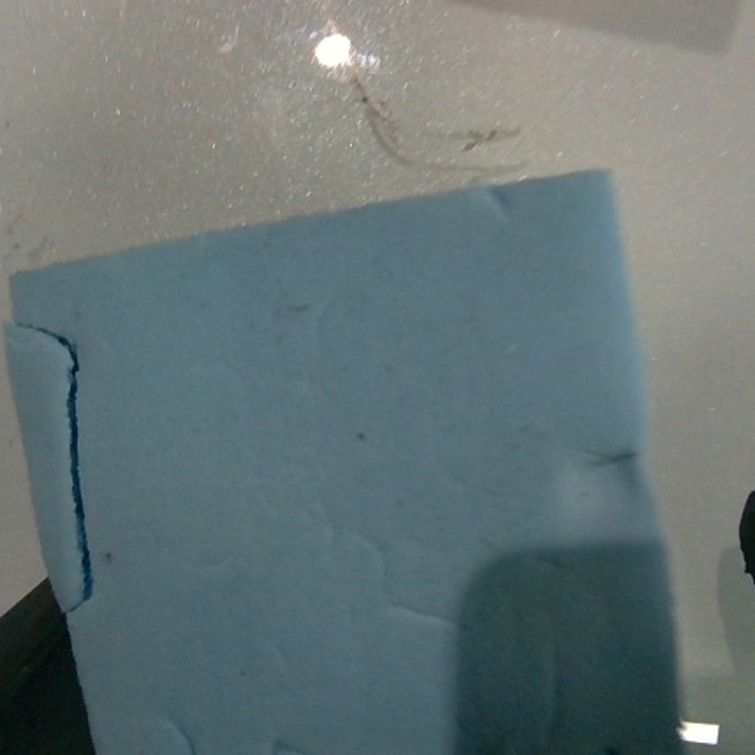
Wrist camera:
| distance from fingertips to the block (mm) | 39 |
